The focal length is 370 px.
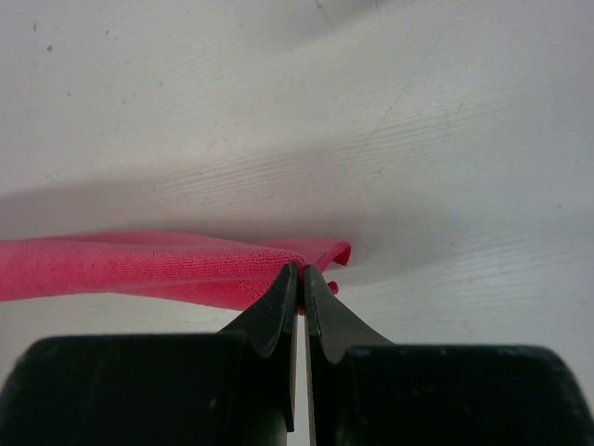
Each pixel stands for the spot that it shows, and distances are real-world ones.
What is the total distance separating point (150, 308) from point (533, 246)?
13.48 inches

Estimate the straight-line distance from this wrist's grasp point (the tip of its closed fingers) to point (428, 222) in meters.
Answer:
0.16

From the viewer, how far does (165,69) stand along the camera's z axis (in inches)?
12.62

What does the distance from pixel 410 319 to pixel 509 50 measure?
20.6cm

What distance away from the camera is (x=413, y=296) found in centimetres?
28.9

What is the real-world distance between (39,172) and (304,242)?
0.990 ft

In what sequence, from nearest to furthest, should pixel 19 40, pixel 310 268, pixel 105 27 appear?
1. pixel 310 268
2. pixel 105 27
3. pixel 19 40

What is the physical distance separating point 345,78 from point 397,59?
40mm

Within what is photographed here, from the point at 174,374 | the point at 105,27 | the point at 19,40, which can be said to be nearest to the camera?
the point at 174,374

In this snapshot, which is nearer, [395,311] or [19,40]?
[395,311]

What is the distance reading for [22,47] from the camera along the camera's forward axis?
0.36m

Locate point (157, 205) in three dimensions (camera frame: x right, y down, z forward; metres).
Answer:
(-0.140, -0.022, 0.345)

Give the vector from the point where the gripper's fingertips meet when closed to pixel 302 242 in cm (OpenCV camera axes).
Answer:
(-0.1, -0.7, 15.1)

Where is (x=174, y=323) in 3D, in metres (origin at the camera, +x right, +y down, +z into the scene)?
(-0.128, 0.094, 0.360)

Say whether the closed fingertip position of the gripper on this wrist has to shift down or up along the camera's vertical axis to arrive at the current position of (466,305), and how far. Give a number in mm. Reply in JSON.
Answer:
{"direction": "down", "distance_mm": 41}

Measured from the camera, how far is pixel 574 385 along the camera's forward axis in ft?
0.10

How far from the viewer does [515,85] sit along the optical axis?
0.809 feet

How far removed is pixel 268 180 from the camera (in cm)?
30.9

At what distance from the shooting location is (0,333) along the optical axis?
438 mm

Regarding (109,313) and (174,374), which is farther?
(109,313)

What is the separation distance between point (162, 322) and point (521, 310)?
31.9cm

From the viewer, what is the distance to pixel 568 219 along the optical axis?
0.25 m

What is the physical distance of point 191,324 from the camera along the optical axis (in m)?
0.35

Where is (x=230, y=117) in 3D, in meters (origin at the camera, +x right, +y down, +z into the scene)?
(-0.063, -0.095, 0.310)

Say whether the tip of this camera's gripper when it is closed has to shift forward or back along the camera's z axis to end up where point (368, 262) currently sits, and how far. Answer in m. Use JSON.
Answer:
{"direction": "forward", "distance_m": 0.146}

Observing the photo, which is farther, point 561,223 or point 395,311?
point 395,311

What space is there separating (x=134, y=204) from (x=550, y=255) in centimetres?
35.6
